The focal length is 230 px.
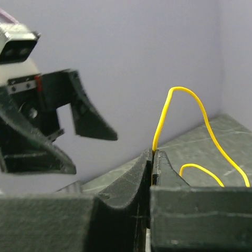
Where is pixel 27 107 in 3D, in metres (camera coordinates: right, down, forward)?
(-0.124, -0.024, 0.316)

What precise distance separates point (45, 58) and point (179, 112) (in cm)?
53.3

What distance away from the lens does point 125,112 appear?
0.860 metres

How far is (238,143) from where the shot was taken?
841 millimetres

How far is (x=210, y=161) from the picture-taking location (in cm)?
82.6

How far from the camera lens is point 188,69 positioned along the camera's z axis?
0.852 metres

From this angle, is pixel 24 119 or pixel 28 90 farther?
pixel 28 90

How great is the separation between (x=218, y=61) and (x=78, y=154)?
0.659 meters

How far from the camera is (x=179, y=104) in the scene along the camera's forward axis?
923 millimetres

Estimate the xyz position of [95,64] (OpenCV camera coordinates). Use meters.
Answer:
(-0.093, -0.192, 0.739)

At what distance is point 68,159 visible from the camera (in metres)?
0.266

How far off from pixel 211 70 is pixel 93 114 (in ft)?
2.317

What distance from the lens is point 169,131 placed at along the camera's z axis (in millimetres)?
979

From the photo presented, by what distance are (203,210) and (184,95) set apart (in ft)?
3.011

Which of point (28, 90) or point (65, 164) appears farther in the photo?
point (28, 90)

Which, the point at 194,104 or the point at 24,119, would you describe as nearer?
the point at 24,119

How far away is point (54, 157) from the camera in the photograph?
26.6 centimetres
